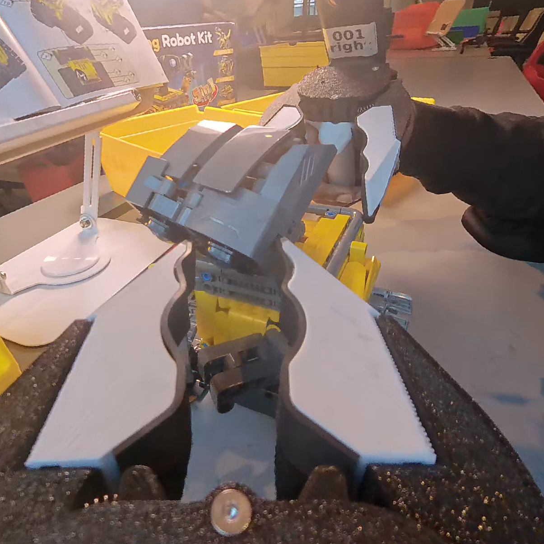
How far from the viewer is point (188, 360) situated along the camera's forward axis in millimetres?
175

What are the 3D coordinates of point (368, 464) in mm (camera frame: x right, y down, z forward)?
(16, 33, 63)

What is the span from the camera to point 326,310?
0.100m

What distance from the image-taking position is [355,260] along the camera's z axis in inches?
8.24

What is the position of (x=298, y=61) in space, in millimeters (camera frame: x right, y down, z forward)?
(66, -589, 1043)

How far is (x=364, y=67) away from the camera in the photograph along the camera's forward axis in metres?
0.304

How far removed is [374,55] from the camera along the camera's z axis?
305mm

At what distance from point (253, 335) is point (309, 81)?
0.235 m

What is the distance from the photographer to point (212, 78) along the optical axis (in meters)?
0.730

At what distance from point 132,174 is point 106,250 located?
0.433 feet

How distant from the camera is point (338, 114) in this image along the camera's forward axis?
0.297 m

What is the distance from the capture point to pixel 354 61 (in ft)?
1.020

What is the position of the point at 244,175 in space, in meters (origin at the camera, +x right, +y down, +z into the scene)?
(-0.012, -0.039, 0.150)

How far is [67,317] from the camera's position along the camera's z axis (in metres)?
0.324

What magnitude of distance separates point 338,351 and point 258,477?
6.31 inches
